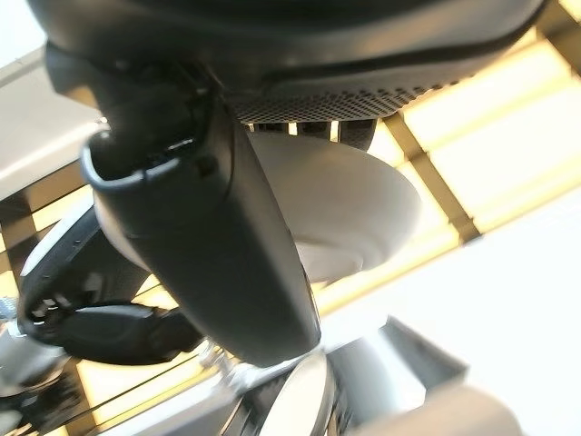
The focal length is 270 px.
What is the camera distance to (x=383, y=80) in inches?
2.45

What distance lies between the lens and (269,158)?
0.309 ft

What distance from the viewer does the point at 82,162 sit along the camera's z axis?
6.3 centimetres

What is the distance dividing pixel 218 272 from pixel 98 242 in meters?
0.135

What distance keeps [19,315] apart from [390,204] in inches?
10.21

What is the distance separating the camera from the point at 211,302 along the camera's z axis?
0.082 meters

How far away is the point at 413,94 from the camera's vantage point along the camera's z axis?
71mm

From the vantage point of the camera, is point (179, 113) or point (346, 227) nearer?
point (179, 113)

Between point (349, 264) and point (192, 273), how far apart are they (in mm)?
76

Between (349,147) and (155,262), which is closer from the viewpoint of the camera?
(155,262)

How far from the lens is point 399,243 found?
12.7 centimetres

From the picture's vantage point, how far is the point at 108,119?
0.183ft

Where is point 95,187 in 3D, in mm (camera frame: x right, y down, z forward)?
(-42, -9, 61)

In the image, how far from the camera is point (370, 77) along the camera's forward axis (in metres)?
0.060

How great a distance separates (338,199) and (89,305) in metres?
0.188

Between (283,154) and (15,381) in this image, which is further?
(15,381)

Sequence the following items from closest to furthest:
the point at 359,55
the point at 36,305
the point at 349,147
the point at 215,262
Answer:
the point at 359,55 < the point at 215,262 < the point at 349,147 < the point at 36,305

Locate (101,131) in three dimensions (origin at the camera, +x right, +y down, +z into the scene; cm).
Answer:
(-4.2, -2.1, 6.1)

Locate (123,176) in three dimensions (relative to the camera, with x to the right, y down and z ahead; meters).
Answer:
(-0.037, -0.011, 0.061)

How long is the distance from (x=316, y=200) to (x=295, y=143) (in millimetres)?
23

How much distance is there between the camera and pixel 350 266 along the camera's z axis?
5.06 inches

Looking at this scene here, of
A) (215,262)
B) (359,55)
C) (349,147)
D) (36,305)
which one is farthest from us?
(36,305)
